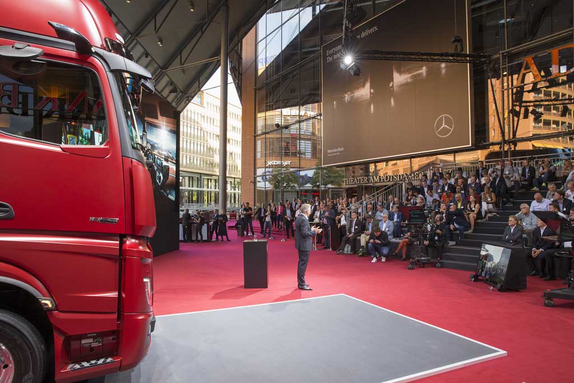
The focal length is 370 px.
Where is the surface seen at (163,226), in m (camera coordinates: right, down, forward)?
(-4.36, 1.25, 12.90)

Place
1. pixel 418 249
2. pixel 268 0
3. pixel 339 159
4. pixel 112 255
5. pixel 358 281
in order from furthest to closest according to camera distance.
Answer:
pixel 268 0 → pixel 339 159 → pixel 418 249 → pixel 358 281 → pixel 112 255

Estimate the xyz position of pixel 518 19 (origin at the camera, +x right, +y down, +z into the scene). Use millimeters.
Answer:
(8472, -6269, 13359)

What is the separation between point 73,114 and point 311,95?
67.4 feet

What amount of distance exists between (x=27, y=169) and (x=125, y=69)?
1.04 metres

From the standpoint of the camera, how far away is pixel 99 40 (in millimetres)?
3037

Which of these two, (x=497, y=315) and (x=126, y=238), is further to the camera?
(x=497, y=315)

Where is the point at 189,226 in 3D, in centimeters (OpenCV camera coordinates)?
(-457, 166, 1719)

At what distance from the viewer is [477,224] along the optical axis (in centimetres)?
1088

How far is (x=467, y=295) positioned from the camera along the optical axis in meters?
6.64

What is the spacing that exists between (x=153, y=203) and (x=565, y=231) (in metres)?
6.62

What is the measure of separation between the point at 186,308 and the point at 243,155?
940 inches

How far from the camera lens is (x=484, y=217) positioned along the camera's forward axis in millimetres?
11141

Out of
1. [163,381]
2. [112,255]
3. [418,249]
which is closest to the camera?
[112,255]

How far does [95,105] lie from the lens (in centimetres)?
285

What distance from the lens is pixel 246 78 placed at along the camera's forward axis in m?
29.6

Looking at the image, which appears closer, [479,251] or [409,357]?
[409,357]

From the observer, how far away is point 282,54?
25.6 meters

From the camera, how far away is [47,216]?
8.55 ft

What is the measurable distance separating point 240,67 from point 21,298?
30276 mm

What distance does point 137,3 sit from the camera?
15094mm

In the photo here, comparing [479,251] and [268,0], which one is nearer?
[479,251]

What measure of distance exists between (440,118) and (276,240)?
9221mm
